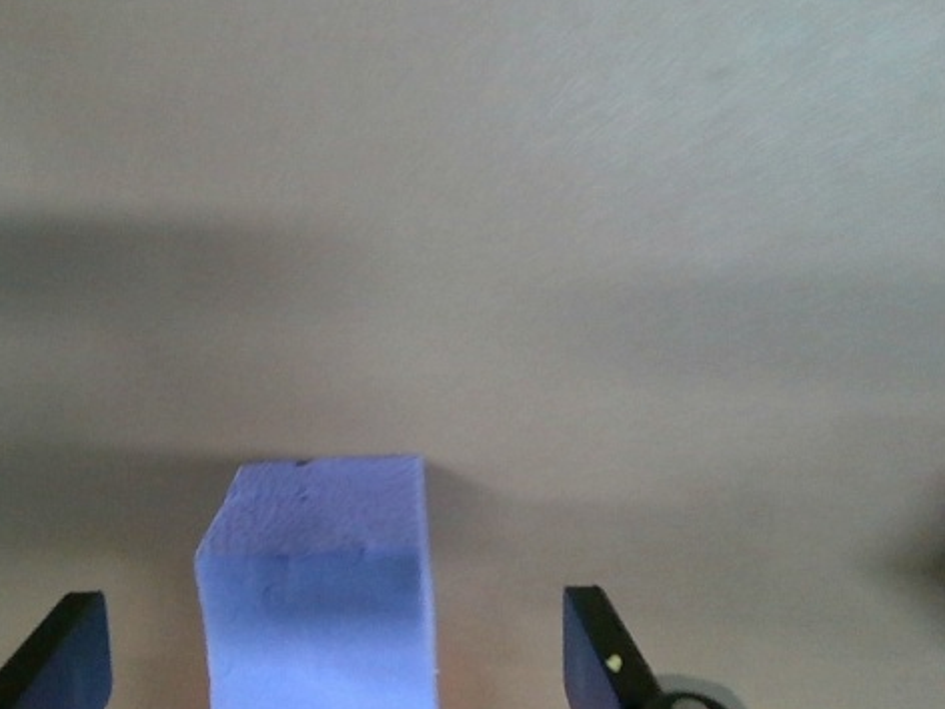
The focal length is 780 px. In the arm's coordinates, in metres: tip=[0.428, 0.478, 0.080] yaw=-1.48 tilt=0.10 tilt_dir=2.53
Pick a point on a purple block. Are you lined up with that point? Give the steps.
Purple block: pixel (321, 603)
Spot straight below the gripper: (348, 553)
Gap right in the picture ~ -0.006 m
Gap up in the picture ~ -0.011 m
Picture right, in the arm's axes = (cos(yaw), sin(yaw)) = (cos(-1.48), sin(-1.48)) = (0.091, -0.996)
Picture up, in the arm's axes = (-sin(yaw), cos(yaw)) = (0.996, 0.091)
Move = gap right * picture right + gap up * picture up = -0.006 * (0.091, -0.996) + (-0.011) * (0.996, 0.091) = (-0.012, 0.005) m
New position = tip + move = (0.428, 0.478) + (-0.012, 0.005) = (0.416, 0.483) m
Length of the move = sqrt((-0.012)**2 + 0.005**2) = 0.013 m
Lined up (within 0.02 m)? 0.013 < 0.02, so yes
